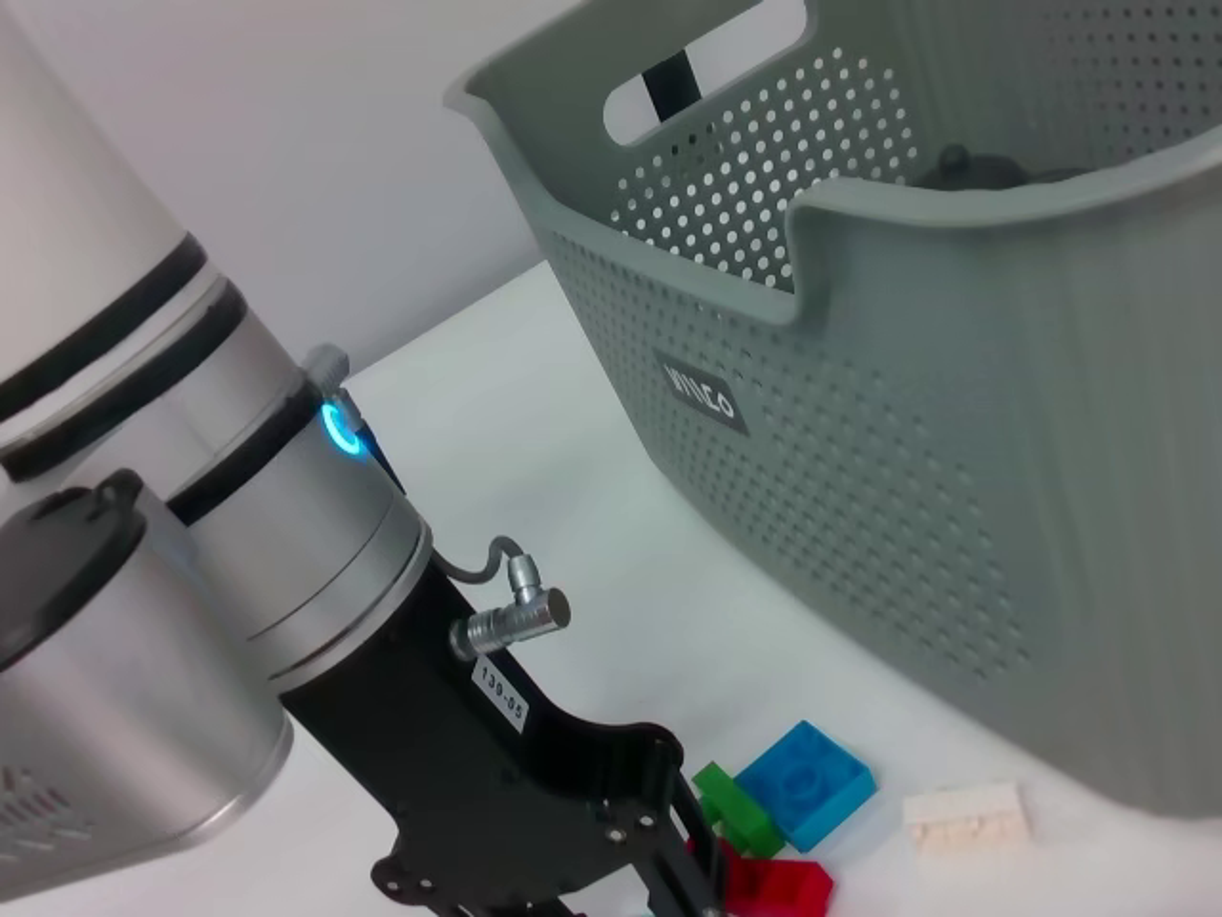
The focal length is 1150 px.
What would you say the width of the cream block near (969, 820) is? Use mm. 16
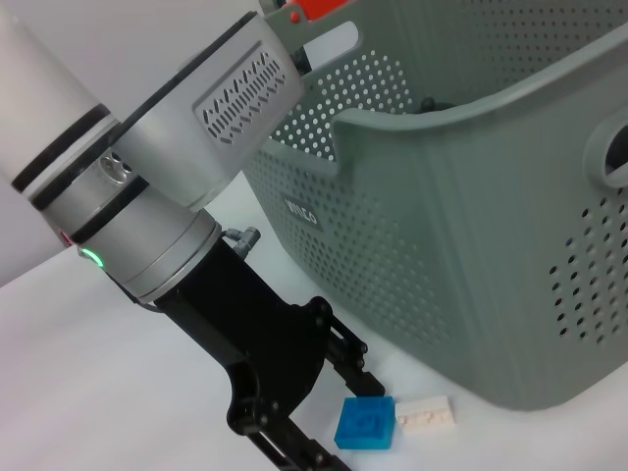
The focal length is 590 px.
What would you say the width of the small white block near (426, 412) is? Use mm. 16
